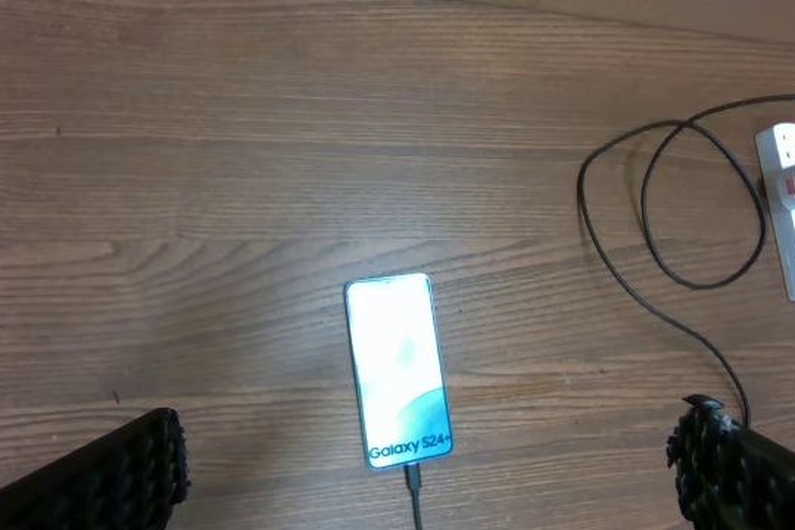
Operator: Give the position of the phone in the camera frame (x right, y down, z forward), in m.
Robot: (-0.022, 0.037, 0.417)
